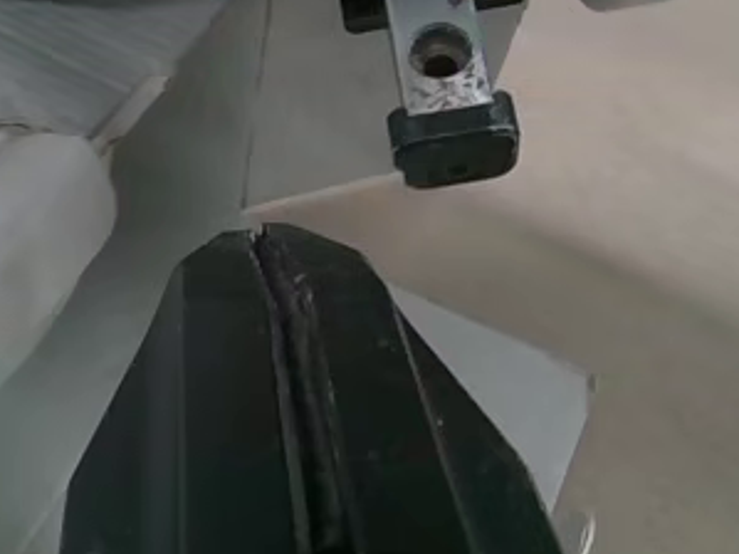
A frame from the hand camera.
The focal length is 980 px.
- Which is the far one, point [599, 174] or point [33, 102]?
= point [599, 174]
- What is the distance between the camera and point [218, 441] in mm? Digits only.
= 63
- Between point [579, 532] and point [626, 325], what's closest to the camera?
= point [579, 532]
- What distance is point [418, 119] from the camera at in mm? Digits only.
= 103
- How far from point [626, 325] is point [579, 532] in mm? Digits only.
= 50
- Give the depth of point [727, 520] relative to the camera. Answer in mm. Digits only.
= 195
